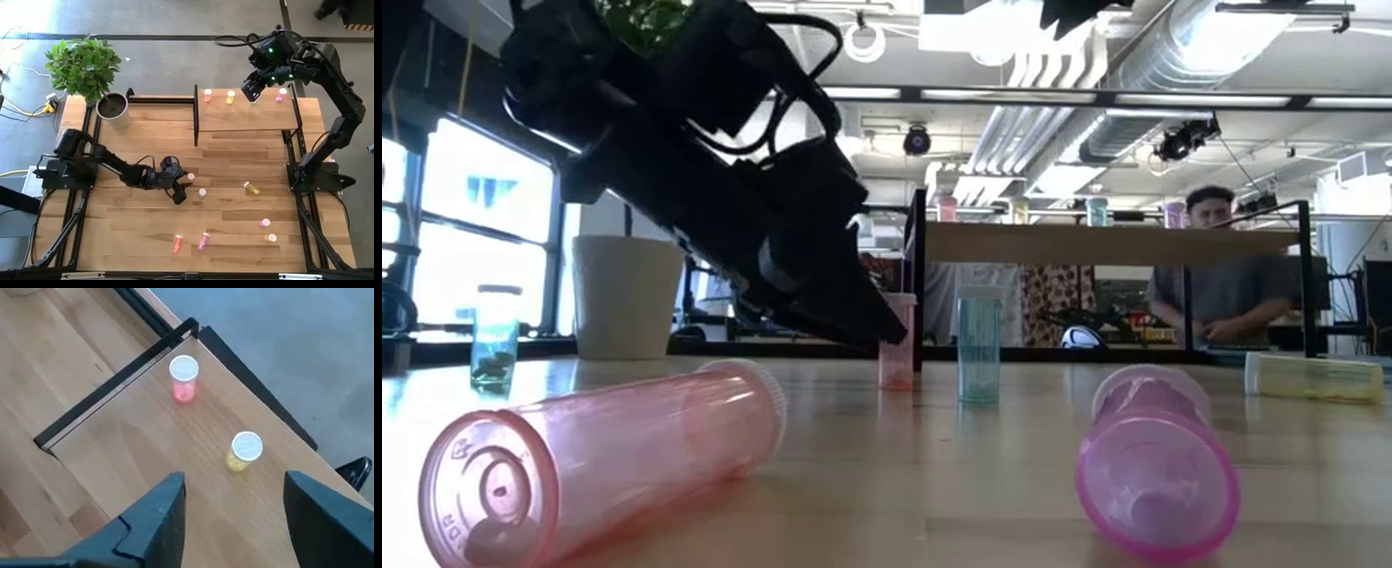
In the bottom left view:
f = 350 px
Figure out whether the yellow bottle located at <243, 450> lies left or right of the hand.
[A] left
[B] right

B

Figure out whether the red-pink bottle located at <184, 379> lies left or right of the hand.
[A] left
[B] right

A

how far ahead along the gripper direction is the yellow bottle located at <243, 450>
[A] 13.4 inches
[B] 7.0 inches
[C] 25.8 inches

B

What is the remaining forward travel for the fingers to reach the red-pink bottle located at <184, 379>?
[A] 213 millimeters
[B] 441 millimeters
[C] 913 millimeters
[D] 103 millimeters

A

